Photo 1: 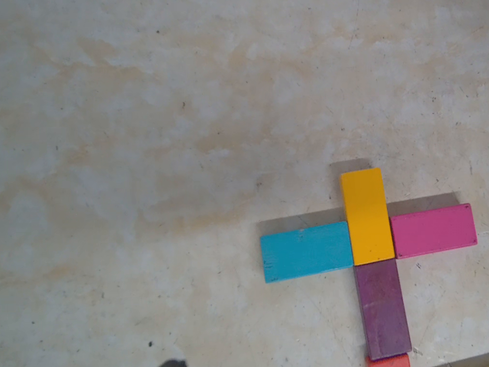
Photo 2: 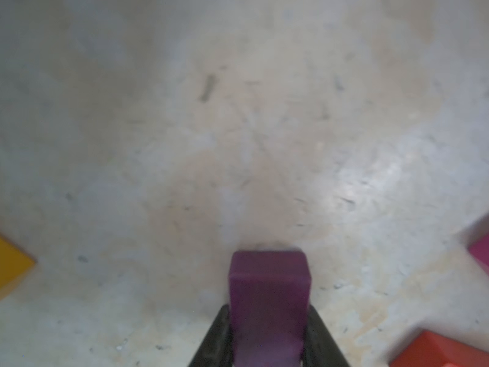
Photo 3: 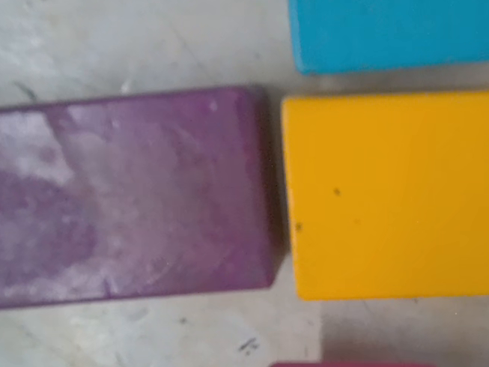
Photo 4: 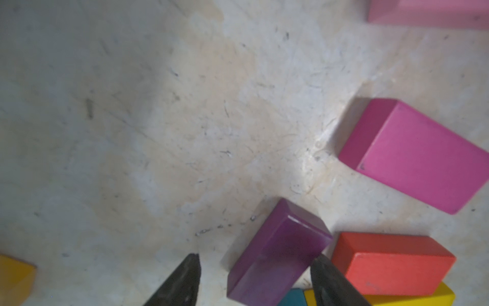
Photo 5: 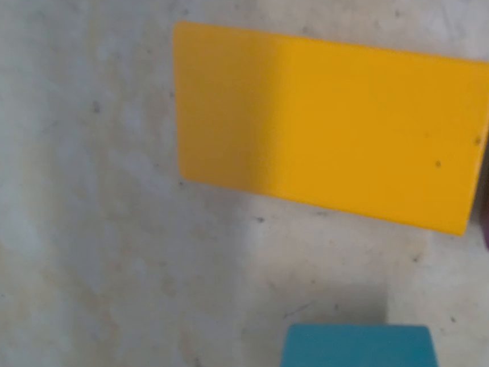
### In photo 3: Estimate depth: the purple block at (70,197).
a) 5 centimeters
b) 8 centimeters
b

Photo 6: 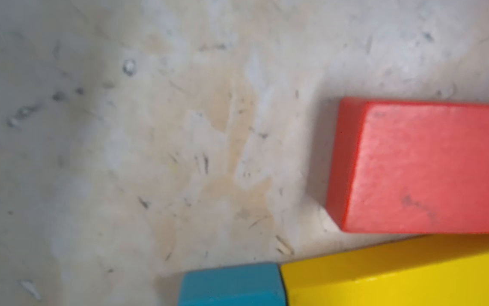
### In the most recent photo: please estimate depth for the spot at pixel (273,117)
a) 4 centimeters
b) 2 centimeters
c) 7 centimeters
c

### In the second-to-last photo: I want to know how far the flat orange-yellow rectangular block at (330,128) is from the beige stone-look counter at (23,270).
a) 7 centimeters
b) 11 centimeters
b

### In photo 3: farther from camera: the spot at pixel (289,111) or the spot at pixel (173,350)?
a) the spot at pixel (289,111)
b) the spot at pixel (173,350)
b

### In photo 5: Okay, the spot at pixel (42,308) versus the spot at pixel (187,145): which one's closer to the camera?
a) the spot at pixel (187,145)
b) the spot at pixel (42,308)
a

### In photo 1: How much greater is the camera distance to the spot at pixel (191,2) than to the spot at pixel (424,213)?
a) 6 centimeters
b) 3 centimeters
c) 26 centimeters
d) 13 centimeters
a

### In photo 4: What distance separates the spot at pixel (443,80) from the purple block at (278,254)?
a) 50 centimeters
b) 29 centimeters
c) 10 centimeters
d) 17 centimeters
c

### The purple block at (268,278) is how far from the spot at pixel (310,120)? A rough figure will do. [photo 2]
5 centimeters.

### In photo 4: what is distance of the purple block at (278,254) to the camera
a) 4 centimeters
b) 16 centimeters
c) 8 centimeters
c

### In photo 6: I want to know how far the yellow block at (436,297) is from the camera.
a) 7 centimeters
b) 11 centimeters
a

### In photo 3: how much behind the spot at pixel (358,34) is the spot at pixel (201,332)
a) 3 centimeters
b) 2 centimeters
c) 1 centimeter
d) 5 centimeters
a

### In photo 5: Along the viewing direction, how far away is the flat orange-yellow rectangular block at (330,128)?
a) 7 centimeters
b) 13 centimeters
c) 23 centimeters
a

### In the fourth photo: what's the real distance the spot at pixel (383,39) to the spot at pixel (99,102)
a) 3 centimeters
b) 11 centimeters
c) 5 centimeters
b

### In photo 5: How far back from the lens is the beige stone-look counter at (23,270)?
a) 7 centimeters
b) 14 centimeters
b

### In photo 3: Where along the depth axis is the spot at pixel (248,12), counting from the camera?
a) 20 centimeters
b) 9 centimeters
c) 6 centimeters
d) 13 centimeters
b

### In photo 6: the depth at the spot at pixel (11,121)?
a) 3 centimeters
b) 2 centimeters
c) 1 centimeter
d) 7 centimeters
d

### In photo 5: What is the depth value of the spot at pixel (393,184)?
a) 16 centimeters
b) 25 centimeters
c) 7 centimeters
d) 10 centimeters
c

